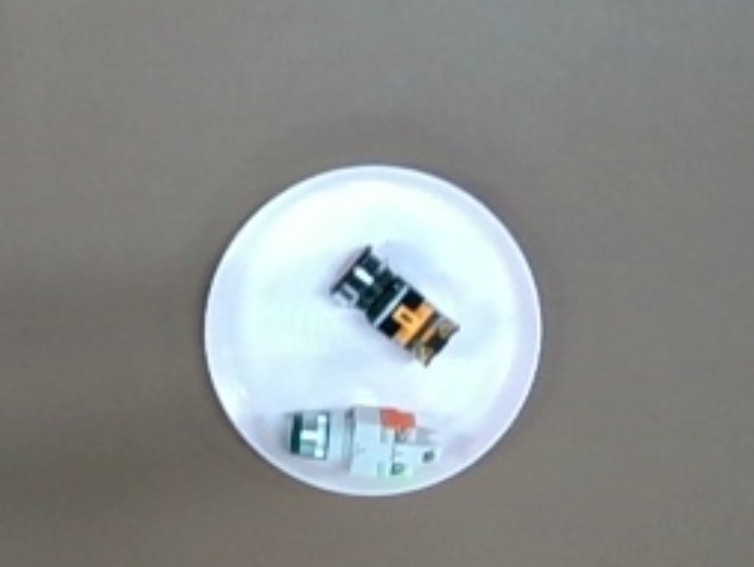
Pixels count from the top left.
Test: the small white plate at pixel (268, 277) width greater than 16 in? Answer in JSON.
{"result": false}
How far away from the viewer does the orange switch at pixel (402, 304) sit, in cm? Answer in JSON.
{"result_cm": 62.1}
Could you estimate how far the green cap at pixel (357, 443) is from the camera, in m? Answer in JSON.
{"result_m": 0.631}
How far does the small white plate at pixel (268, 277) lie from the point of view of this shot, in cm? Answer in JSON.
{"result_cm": 65.2}
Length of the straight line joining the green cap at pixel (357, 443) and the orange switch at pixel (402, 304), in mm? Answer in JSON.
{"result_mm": 81}
